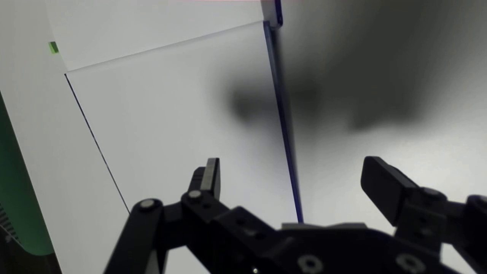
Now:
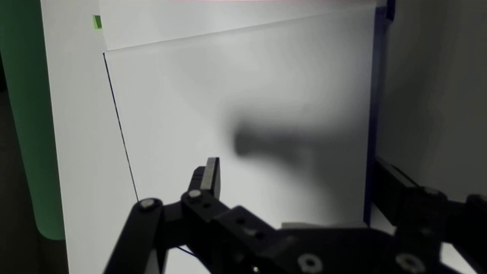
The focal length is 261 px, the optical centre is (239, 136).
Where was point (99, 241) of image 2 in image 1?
[90, 243]
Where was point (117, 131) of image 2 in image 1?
[90, 140]
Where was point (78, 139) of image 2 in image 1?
[51, 155]
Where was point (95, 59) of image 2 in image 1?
[56, 80]
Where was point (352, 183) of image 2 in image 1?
[279, 143]
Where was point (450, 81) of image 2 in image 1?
[321, 65]
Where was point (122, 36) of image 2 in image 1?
[81, 57]
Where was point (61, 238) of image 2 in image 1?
[49, 252]
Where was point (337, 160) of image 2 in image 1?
[267, 129]
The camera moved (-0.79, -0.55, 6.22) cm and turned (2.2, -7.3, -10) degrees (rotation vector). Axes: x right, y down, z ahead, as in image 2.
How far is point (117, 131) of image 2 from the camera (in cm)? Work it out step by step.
Same point in image 1: (90, 140)
Lens distortion: small
Corrected for the turn = (90, 140) rotated by (-2.2, 7.3, 10) degrees = (132, 128)
Shift in x = 132 - 117 = 15 px
Pixels from centre = 132 - 239 = -107 px
Depth = (focal length · move right - pixels from centre · move ahead) / shift = (261 · (-0.79) - (-107) · 6.22) / 15 = (-206.19 - (-665.54)) / 15 = 459.35 / 15 = 30.6 cm
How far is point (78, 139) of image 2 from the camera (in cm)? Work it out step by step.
Same point in image 1: (51, 155)
Lens distortion: small
Corrected for the turn = (51, 155) rotated by (-2.2, 7.3, 10) degrees = (96, 135)
Shift in x = 96 - 78 = 18 px
Pixels from centre = 96 - 239 = -143 px
Depth = (focal length · move right - pixels from centre · move ahead) / shift = (261 · (-0.79) - (-143) · 6.22) / 18 = (-206.19 - (-889.46)) / 18 = 683.27 / 18 = 38.0 cm
